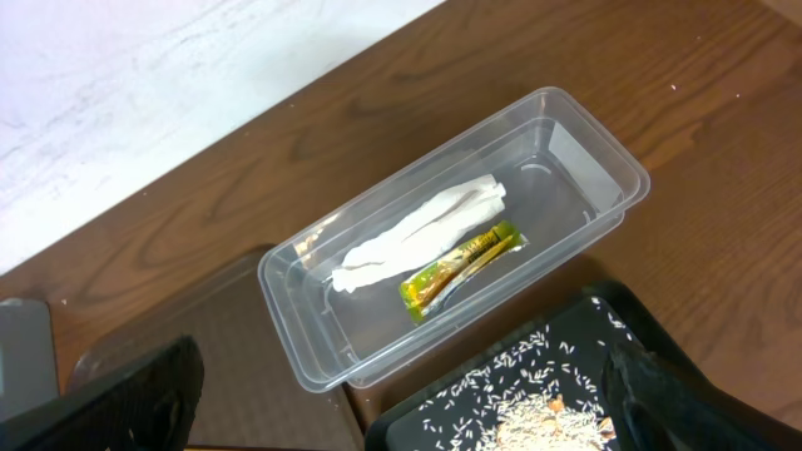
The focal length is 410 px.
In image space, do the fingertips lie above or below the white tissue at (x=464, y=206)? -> In the shot, the fingertips are below the white tissue at (x=464, y=206).
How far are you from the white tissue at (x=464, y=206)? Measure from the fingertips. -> The white tissue at (x=464, y=206) is 0.330 meters away.
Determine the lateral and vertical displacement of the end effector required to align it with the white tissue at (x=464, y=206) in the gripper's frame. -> Move 0.066 meters to the right and 0.084 meters down.
